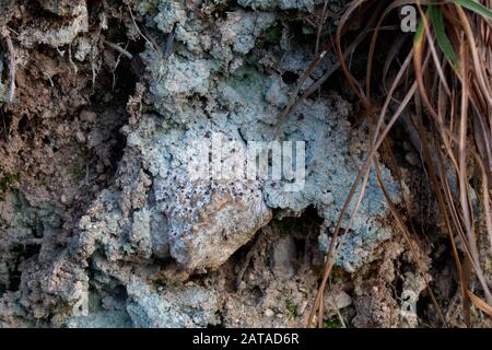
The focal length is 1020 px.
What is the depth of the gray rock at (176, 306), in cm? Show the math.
Edges: (126, 302), (216, 307)
Actual size ≈ 5.2 cm
Size in pixels = √((216 - 126)² + (307 - 302)²) = 90 px
Distance = focal length × actual size / size in pixels = 1020 × 5.2 / 90 = 58.9 cm
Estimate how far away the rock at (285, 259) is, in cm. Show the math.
Edges: (285, 235), (284, 279)
Actual size ≈ 2.6 cm
Size in pixels = √((285 - 284)² + (279 - 235)²) = 44 px
Distance = focal length × actual size / size in pixels = 1020 × 2.6 / 44 = 60.3 cm
